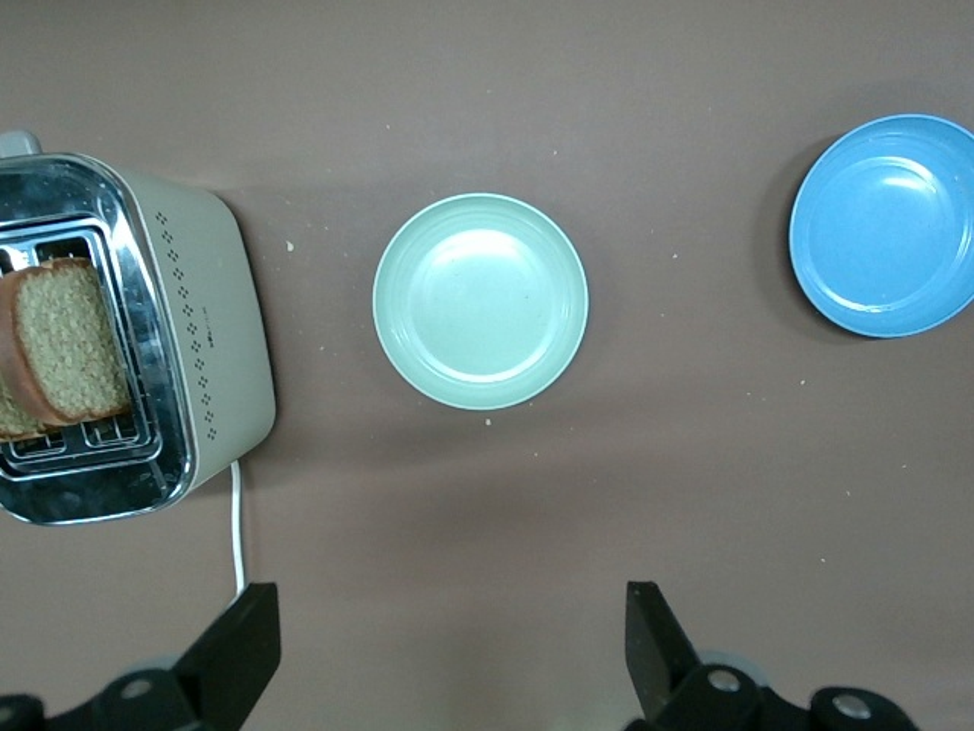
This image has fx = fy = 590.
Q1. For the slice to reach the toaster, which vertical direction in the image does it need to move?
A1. Up

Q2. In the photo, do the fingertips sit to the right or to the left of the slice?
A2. Right

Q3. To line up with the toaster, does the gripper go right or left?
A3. Left

